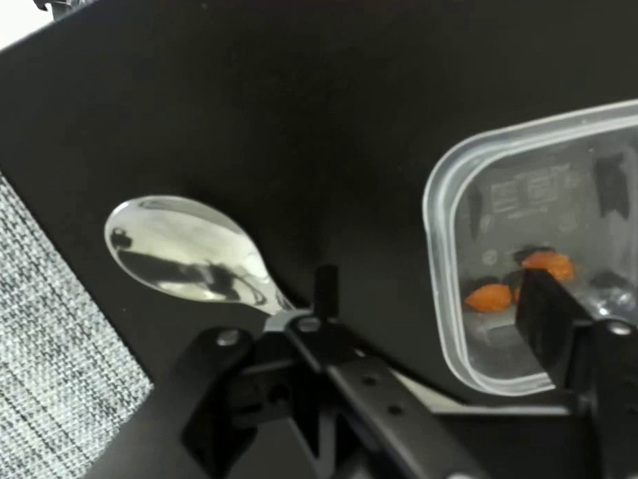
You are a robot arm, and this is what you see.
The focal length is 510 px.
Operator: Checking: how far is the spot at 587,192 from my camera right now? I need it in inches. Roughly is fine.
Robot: Approx. 7 in.
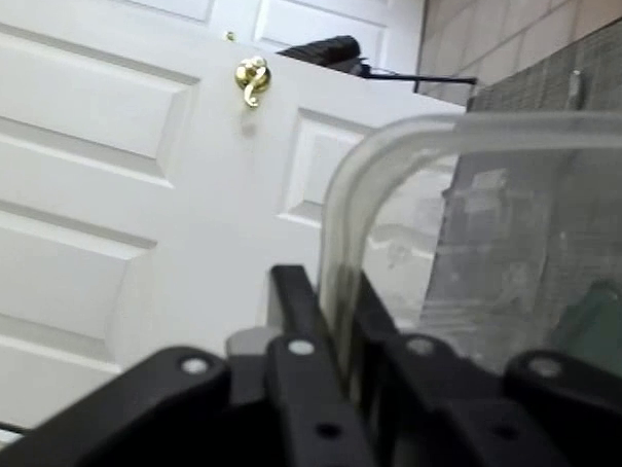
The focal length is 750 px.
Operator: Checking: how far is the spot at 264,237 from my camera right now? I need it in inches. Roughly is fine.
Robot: Approx. 50 in.
